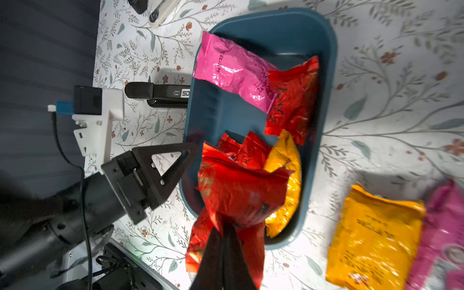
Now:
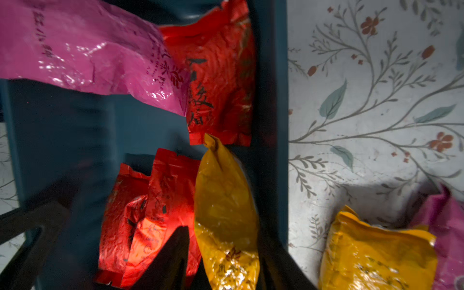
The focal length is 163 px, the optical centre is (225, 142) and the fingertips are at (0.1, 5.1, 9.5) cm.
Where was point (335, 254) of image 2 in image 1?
[343, 214]
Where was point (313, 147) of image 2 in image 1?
[337, 139]
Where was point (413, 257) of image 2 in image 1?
[401, 217]
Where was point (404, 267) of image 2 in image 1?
[392, 223]
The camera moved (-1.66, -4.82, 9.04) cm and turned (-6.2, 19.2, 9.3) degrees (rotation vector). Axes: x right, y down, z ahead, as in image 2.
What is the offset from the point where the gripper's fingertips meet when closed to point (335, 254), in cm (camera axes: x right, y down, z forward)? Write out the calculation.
In image 1: (343, 214)
Lens distortion: small
Corrected for the turn = (343, 214) rotated by (6.2, -19.2, -9.3) degrees = (278, 172)
Disparity in y = 172 − 254 = -82 px
Pixels from centre = 172 − 142 = 30 px
Depth = (focal length × move down − pixels from centre × move ahead) / disparity = (163 × (-4.82) − 30 × 9.04) / (-82) = (-785.66 − 271.2) / (-82) = -1056.86 / (-82) = 12.9 cm
Right of the camera ≈ 8.8 cm
Down from the camera ≈ 8.3 cm
Offset = (right, down, depth) − fingertips = (8.8, 8.3, 12.9) − (0.1, 5.1, 9.5) = (8.7, 3.2, 3.4) cm
If I closed now, would that point be between the fingertips? no
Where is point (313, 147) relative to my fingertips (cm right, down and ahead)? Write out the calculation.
In image 1: (337, 139)
Lens distortion: small
Corrected for the turn = (337, 139) rotated by (6.2, -19.2, -9.3) degrees = (268, 111)
Disparity in x = 268 − 313 = -45 px
Pixels from centre = 268 − 225 = 43 px
Depth = (focal length × move right − pixels from centre × move ahead) / disparity = (163 × (-1.66) − 43 × 9.04) / (-45) = (-270.58 − 388.72) / (-45) = -659.3 / (-45) = 14.7 cm
Right of the camera = (x − centre x) × depth / focal length = (313 − 225) × 14.7 / 163 = 7.9 cm
Down from the camera = (y − centre y) × depth / focal length = (147 − 142) × 14.7 / 163 = 0.5 cm
Offset = (right, down, depth) − fingertips = (7.9, 0.5, 14.7) − (0.1, 5.1, 9.5) = (7.8, -4.6, 5.2) cm
If I closed now, would that point be between the fingertips? no
